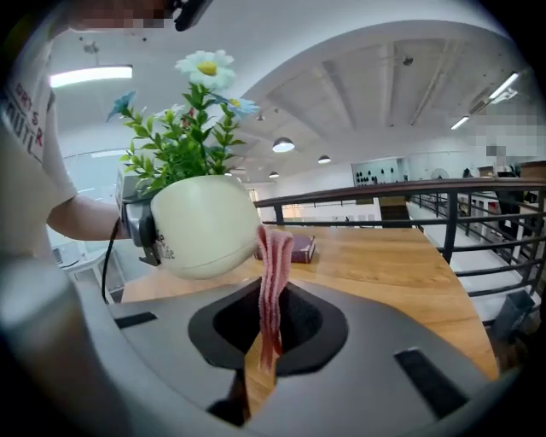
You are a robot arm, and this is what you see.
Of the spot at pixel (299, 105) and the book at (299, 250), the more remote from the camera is the spot at pixel (299, 105).
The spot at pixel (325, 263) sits 39.6cm from the camera.
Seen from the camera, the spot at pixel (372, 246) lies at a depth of 43.1cm.
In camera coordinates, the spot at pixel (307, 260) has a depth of 41.3cm.
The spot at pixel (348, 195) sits 74.0cm from the camera.
